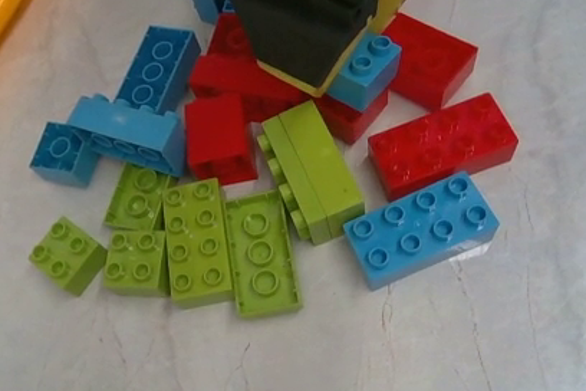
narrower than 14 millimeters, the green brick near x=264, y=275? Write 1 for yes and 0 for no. 0
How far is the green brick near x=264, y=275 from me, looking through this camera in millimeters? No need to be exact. 286 millimeters.
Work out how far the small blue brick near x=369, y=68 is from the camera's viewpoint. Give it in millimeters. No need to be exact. 262 millimeters.
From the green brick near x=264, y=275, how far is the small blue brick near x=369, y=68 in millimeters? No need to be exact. 111 millimeters.
